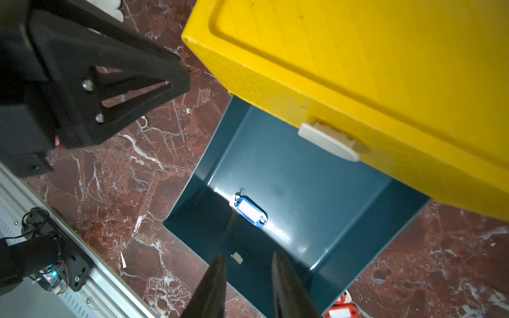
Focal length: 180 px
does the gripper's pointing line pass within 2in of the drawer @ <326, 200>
No.

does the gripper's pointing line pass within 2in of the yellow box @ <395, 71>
No.

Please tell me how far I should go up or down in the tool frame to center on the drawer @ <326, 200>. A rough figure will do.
Down: 5cm.

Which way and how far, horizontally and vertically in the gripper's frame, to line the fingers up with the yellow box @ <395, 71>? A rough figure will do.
Right: 6cm / up: 9cm.

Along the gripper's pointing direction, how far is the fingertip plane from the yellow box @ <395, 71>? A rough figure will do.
2cm.

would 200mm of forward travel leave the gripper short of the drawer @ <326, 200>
No.

